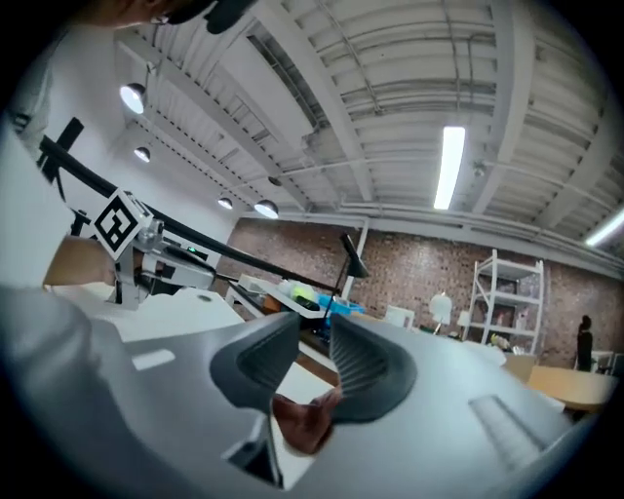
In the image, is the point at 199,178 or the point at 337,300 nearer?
the point at 337,300

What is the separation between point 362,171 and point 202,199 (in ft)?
18.23

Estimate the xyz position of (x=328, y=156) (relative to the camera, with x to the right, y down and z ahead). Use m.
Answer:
(0.258, -1.499, 2.317)

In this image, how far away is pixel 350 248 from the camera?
0.71 m

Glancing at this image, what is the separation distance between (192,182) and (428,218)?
22.690ft

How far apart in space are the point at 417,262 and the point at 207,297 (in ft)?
9.27

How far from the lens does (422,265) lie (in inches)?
85.13

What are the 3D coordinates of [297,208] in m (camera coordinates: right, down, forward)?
(-0.460, -1.074, 4.378)

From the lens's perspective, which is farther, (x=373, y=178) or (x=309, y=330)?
(x=373, y=178)

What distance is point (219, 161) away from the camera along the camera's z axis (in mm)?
3538

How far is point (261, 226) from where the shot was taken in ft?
16.40

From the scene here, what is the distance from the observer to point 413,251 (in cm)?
232.7

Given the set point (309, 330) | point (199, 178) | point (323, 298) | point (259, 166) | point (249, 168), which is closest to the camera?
point (309, 330)

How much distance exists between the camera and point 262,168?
9.388ft

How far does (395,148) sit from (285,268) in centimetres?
335.3

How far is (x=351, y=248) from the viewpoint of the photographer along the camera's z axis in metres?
0.71

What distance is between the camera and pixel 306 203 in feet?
12.92

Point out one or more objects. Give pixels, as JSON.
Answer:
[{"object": "cloth", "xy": [301, 422]}]
